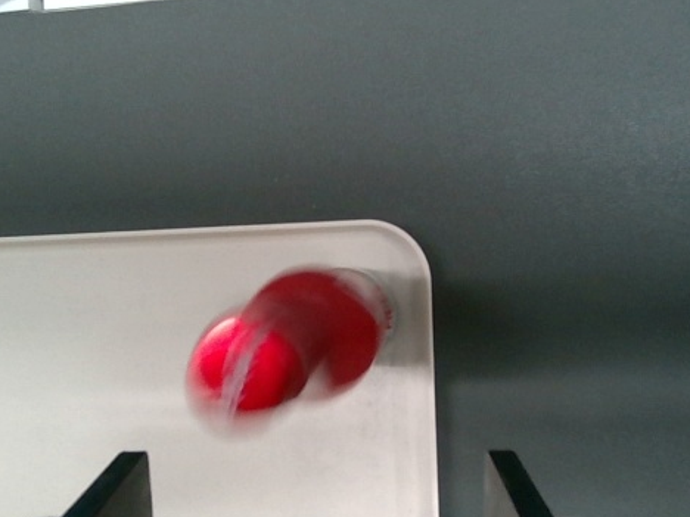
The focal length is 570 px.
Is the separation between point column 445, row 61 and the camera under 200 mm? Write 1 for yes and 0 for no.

0

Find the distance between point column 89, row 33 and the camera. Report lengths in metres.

Depth: 0.344 m.

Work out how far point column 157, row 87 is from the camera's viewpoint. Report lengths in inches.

About 13.3 in from the camera.

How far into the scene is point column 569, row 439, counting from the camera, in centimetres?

Point column 569, row 439 sits about 30.5 cm away.

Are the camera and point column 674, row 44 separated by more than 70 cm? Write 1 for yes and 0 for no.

0

